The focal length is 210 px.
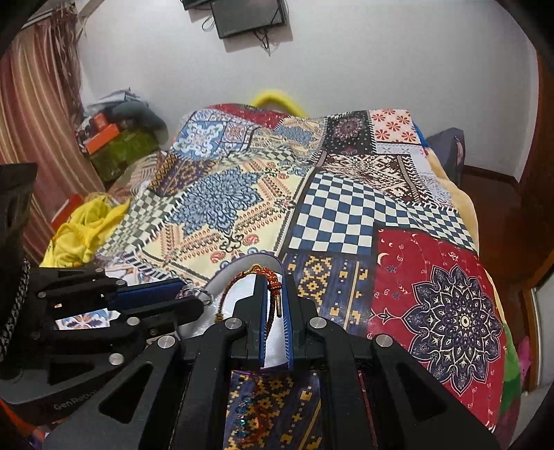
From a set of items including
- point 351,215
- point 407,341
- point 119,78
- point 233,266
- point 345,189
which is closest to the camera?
point 407,341

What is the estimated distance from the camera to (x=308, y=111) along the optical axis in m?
1.146

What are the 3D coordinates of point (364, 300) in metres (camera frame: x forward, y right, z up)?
(0.156, 0.077, -0.058)

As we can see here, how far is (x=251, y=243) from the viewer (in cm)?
22.4

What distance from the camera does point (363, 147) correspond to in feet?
1.495

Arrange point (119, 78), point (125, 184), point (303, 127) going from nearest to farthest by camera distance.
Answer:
point (303, 127) → point (125, 184) → point (119, 78)

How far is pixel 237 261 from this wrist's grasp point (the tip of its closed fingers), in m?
0.061

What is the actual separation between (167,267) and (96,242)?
15.93 inches

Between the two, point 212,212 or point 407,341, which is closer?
point 407,341

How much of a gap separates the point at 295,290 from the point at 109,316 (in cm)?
19.7

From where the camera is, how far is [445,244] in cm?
17.3

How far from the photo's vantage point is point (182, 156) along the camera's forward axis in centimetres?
49.6

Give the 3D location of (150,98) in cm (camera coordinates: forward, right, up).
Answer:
(123.1, -92.6, 101.0)

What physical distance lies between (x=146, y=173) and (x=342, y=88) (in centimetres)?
114.2

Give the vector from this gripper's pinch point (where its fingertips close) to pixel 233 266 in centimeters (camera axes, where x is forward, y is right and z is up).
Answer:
(5.1, -3.3, 0.5)

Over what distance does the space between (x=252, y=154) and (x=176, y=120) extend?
1306 millimetres

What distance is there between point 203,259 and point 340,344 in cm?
18.1

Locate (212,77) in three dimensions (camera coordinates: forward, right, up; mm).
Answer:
(1085, -373, 973)

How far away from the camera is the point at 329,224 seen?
22.5cm

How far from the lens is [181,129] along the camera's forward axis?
0.515 m

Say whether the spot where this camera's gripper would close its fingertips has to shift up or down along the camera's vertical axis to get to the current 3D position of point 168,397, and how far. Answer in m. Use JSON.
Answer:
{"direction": "down", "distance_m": 0.017}

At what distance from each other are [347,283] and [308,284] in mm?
35

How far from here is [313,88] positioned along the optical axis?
1.026m

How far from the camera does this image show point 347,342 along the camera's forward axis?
0.067 m

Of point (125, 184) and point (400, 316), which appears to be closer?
point (400, 316)

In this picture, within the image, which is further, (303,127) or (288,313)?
(303,127)

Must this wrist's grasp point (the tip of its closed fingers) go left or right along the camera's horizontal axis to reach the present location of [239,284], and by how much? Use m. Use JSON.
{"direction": "left", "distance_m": 0.028}
